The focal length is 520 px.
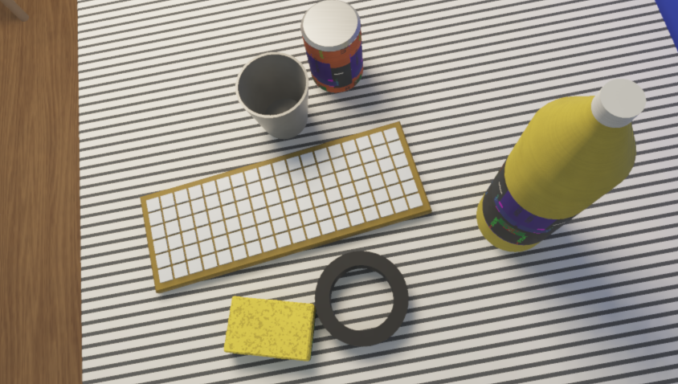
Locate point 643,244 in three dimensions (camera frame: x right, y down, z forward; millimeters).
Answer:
(369, 64, 626)

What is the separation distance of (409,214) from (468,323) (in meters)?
0.147

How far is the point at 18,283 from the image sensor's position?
1.361m

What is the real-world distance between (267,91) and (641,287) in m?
0.524

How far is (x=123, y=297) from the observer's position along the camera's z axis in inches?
25.70

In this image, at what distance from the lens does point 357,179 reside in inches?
26.07

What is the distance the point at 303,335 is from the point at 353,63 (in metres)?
0.342

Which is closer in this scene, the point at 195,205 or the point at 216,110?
the point at 195,205

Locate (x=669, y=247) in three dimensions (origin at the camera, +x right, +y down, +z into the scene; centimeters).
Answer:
(39.8, 6.6, 62.3)

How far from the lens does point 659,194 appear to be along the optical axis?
64.3 centimetres

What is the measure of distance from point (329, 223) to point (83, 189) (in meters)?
0.345

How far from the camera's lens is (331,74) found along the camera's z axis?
26.37 inches

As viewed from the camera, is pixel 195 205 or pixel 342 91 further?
pixel 342 91

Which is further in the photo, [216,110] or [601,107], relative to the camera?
[216,110]

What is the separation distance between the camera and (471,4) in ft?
2.458

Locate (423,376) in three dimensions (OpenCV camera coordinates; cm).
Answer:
(9.8, 21.3, 59.8)

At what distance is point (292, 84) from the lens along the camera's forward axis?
68.6 centimetres

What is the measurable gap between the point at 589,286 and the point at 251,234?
41.4cm

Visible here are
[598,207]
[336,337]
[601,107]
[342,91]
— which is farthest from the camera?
[342,91]

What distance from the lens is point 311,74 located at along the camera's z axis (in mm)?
718

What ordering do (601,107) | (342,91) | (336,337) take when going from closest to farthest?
(601,107)
(336,337)
(342,91)

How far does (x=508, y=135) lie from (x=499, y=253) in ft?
0.525

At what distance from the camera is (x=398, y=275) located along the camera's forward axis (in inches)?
24.11
